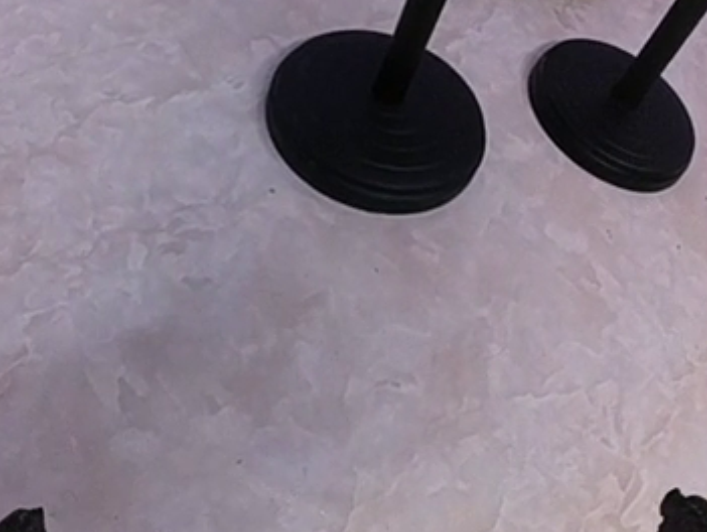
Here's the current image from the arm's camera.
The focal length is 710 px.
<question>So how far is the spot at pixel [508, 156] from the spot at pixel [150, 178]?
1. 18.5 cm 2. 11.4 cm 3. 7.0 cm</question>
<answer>1</answer>
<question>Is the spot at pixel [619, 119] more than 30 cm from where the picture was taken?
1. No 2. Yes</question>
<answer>2</answer>
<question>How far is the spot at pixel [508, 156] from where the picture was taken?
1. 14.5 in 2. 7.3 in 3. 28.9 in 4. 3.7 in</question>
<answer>1</answer>
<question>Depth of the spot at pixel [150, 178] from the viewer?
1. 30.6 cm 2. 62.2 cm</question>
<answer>1</answer>
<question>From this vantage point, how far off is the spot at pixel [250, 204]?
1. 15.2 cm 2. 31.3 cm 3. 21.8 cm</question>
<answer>2</answer>
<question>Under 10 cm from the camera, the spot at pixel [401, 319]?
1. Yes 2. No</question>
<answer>2</answer>
